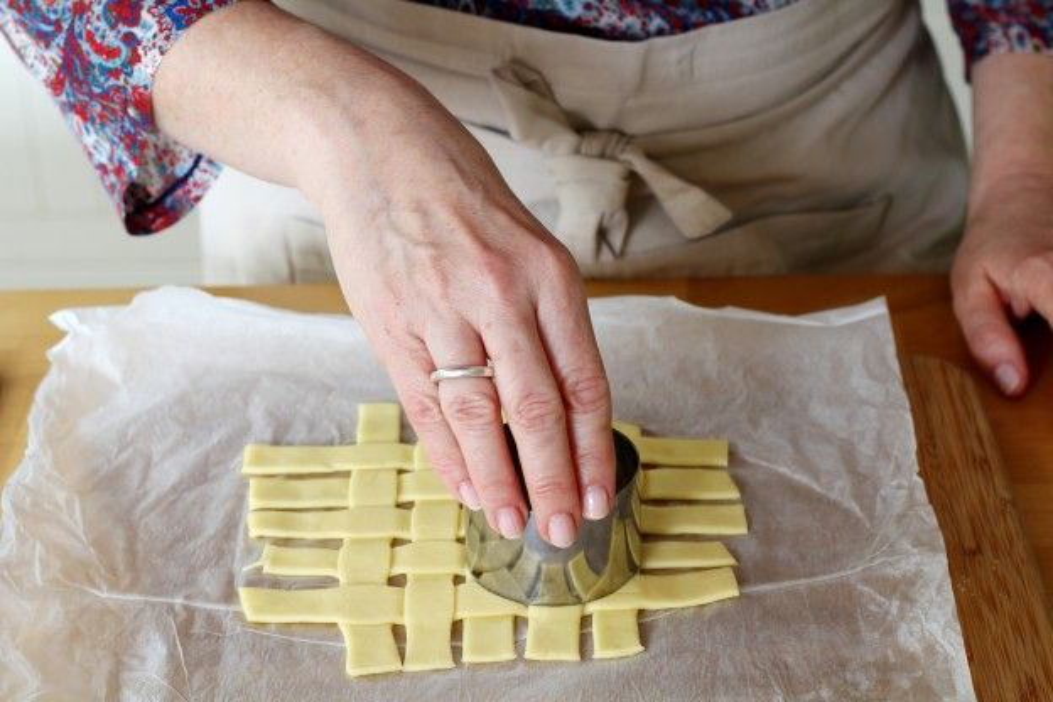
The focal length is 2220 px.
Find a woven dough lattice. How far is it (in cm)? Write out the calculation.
Position in the image: (432, 556)
Edges: (250, 535), (731, 556)
Apparent span = √((731 − 250)² + (556 − 535)²) = 481 px
Real span ≈ 18.7 cm
Depth = focal length × real span / apparent span = 2220 × 18.7 / 481 = 86.3 cm
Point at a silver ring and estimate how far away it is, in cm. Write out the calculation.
Position in the image: (461, 373)
Edges: (431, 375), (491, 370)
Apparent span = √((491 − 431)² + (375 − 370)²) = 60 px
Real span ≈ 2.1 cm
Depth = focal length × real span / apparent span = 2220 × 2.1 / 60 = 77.7 cm
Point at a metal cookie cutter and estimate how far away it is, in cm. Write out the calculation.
Position in the image: (572, 562)
Edges: (480, 583), (638, 513)
Apparent span = √((638 − 480)² + (583 − 513)²) = 173 px
Real span ≈ 6.5 cm
Depth = focal length × real span / apparent span = 2220 × 6.5 / 173 = 83.4 cm
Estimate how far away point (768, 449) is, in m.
0.917
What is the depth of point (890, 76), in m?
1.067
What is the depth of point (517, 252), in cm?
77.3
